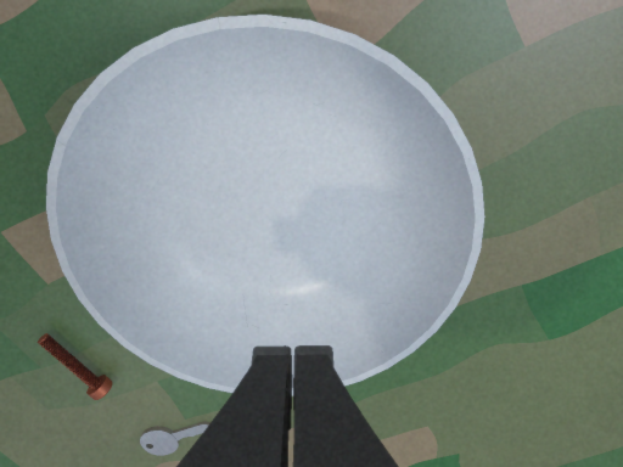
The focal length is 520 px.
distance from camera to the bowl at (264, 200) (mm)	203
distance to the bolt at (78, 367) minus distance to pixel (476, 84) (mm)	58
farther from viewpoint the key at (168, 438) vs pixel (213, 123)	key at (168, 438)
pixel (369, 74) depth estimate (mm)	161
